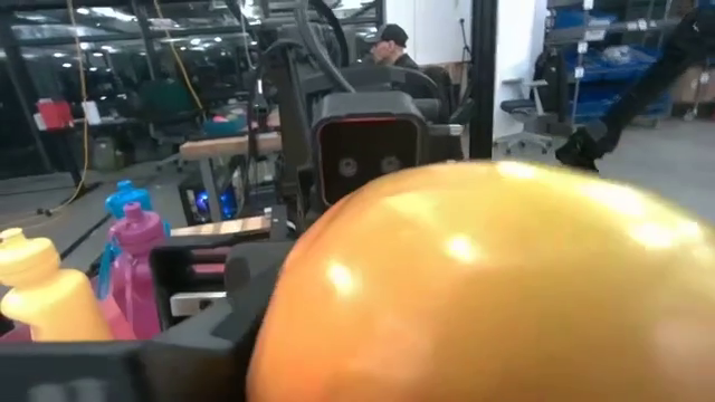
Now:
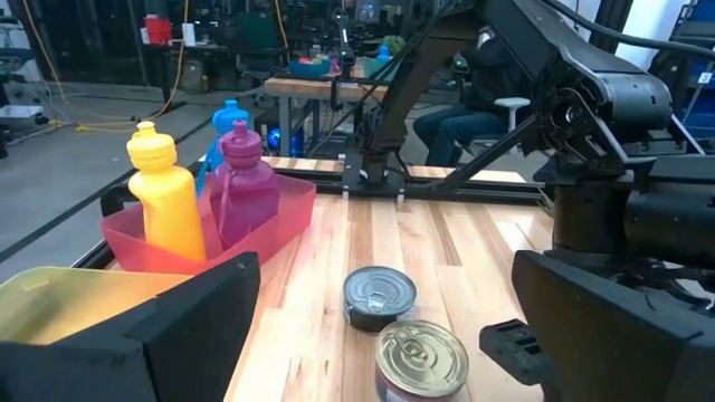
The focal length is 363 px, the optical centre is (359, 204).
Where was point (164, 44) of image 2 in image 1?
[65, 126]
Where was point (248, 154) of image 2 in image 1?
[147, 239]
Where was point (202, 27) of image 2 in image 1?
[108, 102]
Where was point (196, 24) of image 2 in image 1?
[100, 100]
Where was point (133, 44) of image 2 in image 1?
[29, 131]
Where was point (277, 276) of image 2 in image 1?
hidden
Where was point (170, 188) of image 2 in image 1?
[53, 299]
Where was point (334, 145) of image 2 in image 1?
[265, 196]
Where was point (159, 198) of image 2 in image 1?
[40, 314]
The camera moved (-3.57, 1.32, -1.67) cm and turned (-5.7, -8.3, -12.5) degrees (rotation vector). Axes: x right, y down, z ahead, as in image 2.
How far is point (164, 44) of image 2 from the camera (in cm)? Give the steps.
Match in image 1: (65, 126)
Lens distortion: small
Without the rotation = (65, 126) rotated by (5.7, 8.3, 12.5) degrees = (160, 44)
Parallax in x = 160 - 164 = -4 px, too small to triangulate
Depth by eye ≈ 348.3 cm
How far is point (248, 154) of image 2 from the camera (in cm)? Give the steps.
Match in image 1: (147, 239)
Lens distortion: small
Without the rotation = (147, 239) rotated by (5.7, 8.3, 12.5) degrees = (213, 164)
Parallax in x = 213 - 248 = -35 px
Pixels from centre = 213 - 359 = -146 px
Depth = (focal length * move right - pixels from centre * move ahead) / parallax = (363 * (-3.57) - (-146) * (-1.67)) / (-35) = (-1295.91 - 243.82) / (-35) = -1539.73 / (-35) = 44.0 cm
